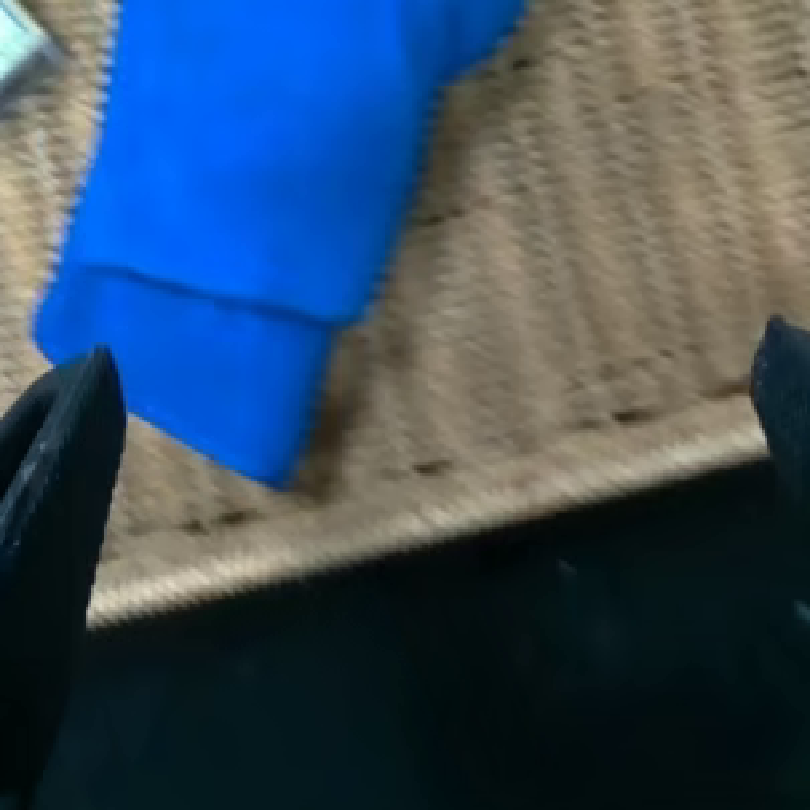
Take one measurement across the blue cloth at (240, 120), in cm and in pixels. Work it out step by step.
Physical span ≈ 9.0 cm
Edge pixels: (113, 58), (408, 203)
Span in the image = √((408 - 113)² + (203 - 58)²) = 329 px
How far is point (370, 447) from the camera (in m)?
0.261
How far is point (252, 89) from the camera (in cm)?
21.5
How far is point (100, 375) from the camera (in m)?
0.114
